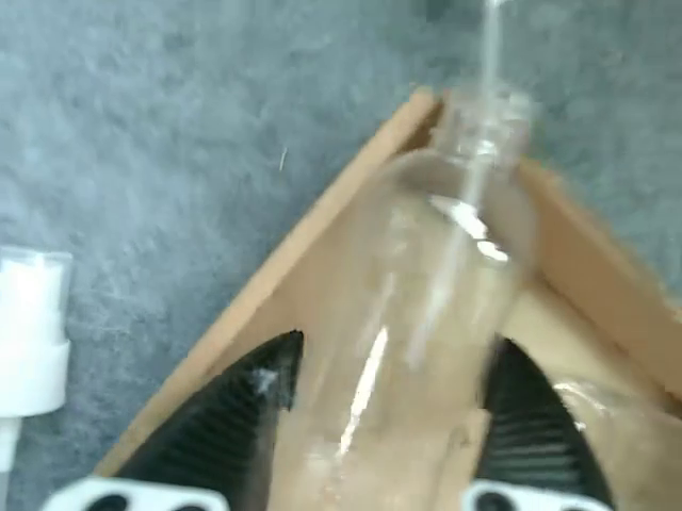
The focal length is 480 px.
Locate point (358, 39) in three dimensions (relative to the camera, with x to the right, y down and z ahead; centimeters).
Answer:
(0.2, -6.5, 14.4)

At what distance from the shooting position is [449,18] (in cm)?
14.7

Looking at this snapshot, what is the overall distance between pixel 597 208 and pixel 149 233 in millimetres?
139

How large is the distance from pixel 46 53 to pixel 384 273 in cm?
11.1

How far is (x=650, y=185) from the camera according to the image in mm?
159

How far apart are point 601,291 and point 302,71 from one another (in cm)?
10.6

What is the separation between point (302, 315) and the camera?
13.6 centimetres

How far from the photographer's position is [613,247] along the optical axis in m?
0.12

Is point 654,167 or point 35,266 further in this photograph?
point 654,167

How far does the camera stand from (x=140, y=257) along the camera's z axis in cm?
13.9

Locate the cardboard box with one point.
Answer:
(321, 250)

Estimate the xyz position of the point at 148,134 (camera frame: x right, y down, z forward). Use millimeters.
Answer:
(-58, -35, 137)

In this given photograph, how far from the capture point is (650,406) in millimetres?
162

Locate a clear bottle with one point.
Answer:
[448, 245]

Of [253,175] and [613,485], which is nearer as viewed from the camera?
[253,175]

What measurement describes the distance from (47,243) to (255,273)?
58 mm

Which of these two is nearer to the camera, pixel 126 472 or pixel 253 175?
pixel 126 472

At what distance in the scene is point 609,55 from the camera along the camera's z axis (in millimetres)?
154

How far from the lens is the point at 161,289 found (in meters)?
0.14
